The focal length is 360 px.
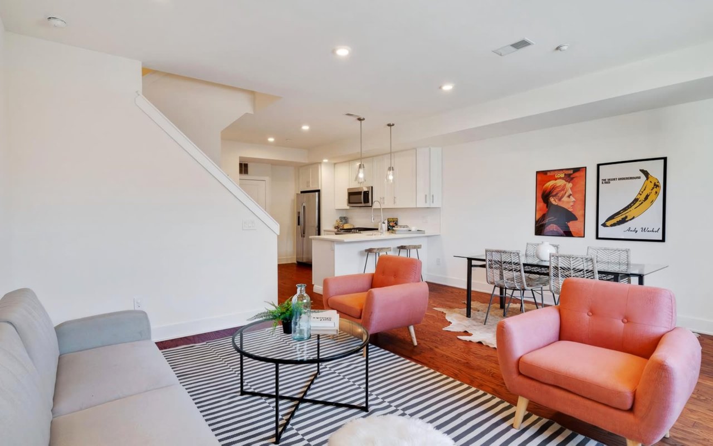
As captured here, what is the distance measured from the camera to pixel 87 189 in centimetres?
321

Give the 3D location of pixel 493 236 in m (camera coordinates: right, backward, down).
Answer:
(2.12, -5.58, 0.21)

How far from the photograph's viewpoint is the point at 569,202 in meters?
4.76

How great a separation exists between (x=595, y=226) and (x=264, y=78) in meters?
4.34

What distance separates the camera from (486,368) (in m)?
2.96

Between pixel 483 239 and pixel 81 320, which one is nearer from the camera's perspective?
pixel 81 320

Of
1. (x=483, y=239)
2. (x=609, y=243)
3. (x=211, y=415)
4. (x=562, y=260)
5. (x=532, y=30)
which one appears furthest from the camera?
(x=483, y=239)

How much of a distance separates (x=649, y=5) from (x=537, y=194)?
9.25 feet

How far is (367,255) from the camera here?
570cm

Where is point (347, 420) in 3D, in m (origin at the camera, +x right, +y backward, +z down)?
(-0.05, -2.19, 1.19)

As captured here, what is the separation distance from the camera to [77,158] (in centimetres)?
317

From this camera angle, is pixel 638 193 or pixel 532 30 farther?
pixel 638 193

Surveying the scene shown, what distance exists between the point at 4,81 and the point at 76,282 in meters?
1.69

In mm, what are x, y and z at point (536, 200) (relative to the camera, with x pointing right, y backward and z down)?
(2538, -5094, -310)

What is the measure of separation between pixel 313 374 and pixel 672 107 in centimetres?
462

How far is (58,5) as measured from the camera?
2520 millimetres

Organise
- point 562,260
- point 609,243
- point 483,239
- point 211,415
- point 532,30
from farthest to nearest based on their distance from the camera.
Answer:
point 483,239 → point 609,243 → point 562,260 → point 532,30 → point 211,415

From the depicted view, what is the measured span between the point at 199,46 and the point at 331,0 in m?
1.37

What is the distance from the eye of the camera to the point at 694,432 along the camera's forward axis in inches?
81.9

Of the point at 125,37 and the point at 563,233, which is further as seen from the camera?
the point at 563,233

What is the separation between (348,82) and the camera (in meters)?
3.99

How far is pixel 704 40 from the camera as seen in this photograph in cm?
305

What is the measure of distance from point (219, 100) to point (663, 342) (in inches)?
195
